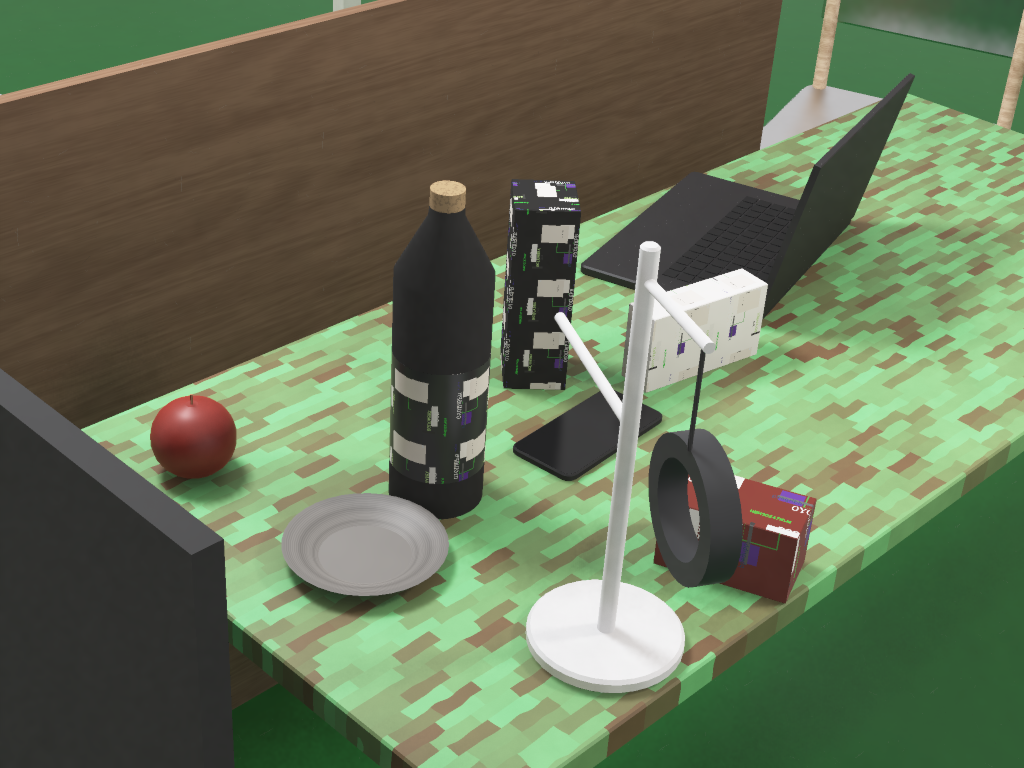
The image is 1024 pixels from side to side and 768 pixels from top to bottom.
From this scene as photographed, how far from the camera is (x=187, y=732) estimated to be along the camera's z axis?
871 millimetres

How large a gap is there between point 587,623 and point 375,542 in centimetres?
21.3

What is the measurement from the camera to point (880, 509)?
150.6 centimetres

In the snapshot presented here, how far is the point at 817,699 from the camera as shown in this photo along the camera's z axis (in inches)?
93.94

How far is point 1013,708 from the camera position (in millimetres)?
2395

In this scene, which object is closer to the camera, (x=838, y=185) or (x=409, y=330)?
(x=409, y=330)

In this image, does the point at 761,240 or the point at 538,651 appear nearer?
the point at 538,651

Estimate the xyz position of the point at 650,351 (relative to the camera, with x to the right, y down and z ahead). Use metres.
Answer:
(0.142, -0.033, 1.631)

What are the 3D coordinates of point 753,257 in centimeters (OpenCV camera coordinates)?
(29.0, -15.2, 191.1)

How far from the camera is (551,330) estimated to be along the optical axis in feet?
5.296

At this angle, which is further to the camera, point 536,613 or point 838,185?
point 838,185

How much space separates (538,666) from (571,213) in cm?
47.1

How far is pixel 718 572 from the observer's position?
43.63 inches

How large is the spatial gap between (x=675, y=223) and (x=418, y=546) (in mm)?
729

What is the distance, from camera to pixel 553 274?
1.580 metres

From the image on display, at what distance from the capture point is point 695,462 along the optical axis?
1098 mm

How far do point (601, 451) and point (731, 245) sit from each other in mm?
487
